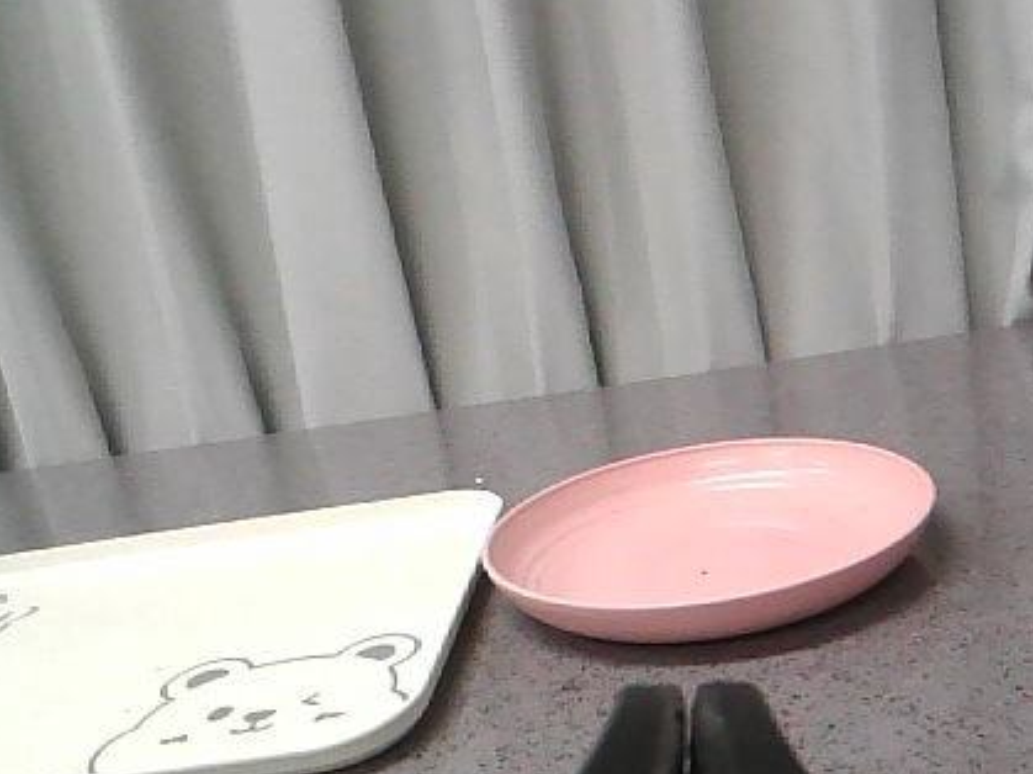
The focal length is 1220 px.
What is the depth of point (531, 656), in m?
0.49
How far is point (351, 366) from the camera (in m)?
0.93
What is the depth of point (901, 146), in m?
0.89
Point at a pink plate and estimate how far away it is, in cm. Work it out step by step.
Position in the image: (721, 538)
Endpoints: (491, 577), (929, 504)
Apparent span = √((929 − 491)² + (577 − 504)²) = 444 px
Physical span ≈ 18.9 cm
Distance = focal length × physical span / apparent span = 1220 × 18.9 / 444 = 51.9 cm
